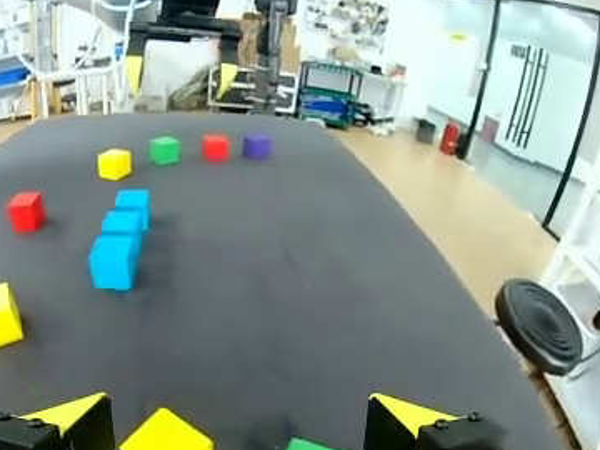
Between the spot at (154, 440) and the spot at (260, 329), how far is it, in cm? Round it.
12
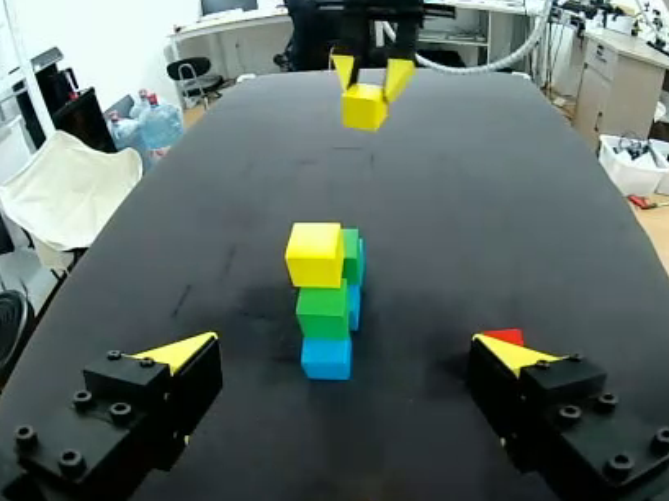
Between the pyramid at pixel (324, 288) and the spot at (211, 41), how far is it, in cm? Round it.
339
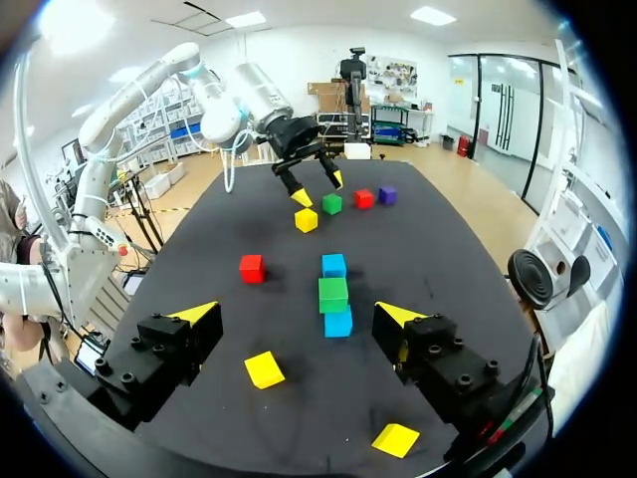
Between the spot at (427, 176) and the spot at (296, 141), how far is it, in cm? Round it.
271
